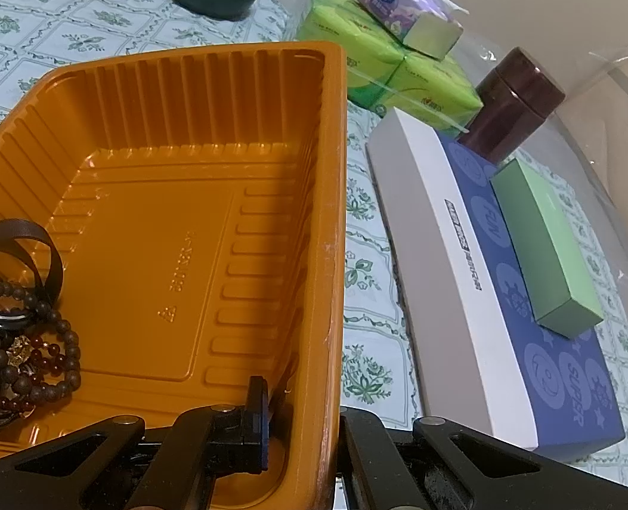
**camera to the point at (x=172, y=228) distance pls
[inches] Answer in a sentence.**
The camera is separated from the point at (x=172, y=228) by 9.1 inches.

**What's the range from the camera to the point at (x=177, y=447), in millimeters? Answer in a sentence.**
The point at (x=177, y=447) sits 72 millimeters from the camera.

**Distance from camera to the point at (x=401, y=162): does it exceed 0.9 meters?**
nope

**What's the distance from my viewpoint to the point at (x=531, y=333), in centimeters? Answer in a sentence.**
The distance from the camera to the point at (x=531, y=333) is 34.3 centimeters.

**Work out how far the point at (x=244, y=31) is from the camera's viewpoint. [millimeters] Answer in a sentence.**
The point at (x=244, y=31) lies at roughly 507 millimeters from the camera.

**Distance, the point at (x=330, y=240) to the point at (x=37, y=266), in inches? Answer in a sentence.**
The real-world distance between the point at (x=330, y=240) and the point at (x=37, y=266) is approximately 6.6 inches.

